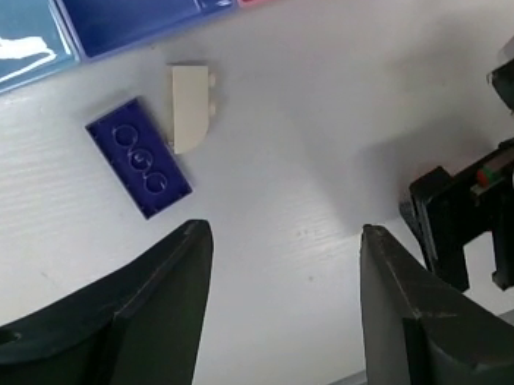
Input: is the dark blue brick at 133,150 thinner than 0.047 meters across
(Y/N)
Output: Y
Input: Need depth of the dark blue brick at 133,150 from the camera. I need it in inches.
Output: 12.7 inches or so.
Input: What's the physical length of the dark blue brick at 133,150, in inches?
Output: About 2.5 inches.
